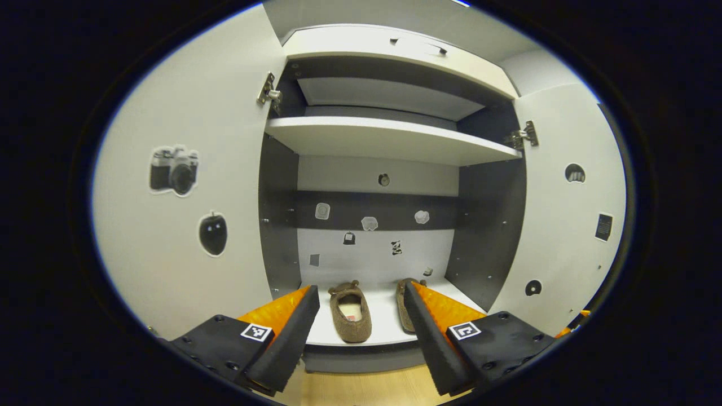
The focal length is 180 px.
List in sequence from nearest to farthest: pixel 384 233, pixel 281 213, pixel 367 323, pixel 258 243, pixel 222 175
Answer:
1. pixel 222 175
2. pixel 258 243
3. pixel 367 323
4. pixel 281 213
5. pixel 384 233

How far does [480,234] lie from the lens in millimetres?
409

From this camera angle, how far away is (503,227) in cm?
32.6

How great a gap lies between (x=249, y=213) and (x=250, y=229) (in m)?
0.02

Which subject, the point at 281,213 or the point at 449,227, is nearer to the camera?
the point at 281,213

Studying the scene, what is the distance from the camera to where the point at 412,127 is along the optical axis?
0.840 ft

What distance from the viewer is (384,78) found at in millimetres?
298

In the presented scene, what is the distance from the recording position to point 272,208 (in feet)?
1.06

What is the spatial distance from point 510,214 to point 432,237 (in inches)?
10.80

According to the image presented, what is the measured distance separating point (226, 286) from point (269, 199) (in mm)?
211

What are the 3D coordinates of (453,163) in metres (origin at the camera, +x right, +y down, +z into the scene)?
(0.276, -0.146, 0.473)

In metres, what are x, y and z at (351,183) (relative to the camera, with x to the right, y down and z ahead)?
(-0.027, -0.074, 0.508)

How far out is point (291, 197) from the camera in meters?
0.45

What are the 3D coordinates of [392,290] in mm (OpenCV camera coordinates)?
(101, 300, 509)

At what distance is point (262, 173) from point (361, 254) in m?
0.38

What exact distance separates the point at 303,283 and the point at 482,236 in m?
0.56

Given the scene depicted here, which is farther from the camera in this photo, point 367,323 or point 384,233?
point 384,233

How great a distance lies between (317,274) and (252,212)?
0.39 m

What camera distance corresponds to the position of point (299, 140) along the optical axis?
1.074 ft

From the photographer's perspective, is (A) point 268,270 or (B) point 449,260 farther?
(B) point 449,260

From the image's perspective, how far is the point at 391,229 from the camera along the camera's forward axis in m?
0.53

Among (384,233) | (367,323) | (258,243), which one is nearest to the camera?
(258,243)

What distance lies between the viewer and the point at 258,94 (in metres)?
0.16
